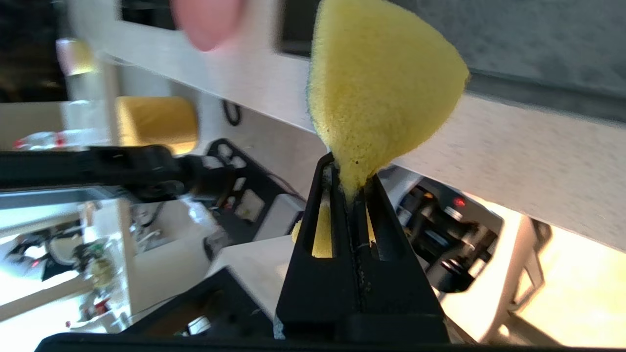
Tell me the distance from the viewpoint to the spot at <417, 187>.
Seen from the camera, the spot at <417, 187> lies at a depth of 108.4 cm.
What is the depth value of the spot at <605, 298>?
The distance between the lens and the spot at <605, 298> is 96.5 cm.
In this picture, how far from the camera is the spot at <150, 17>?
The camera is separated from the spot at <150, 17> by 73.9 cm.
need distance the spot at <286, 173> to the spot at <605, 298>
The distance separating the spot at <286, 173> and the spot at <605, 298> is roughly 141.7 cm.
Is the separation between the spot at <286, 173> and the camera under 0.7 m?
no
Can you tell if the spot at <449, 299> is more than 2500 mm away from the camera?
no
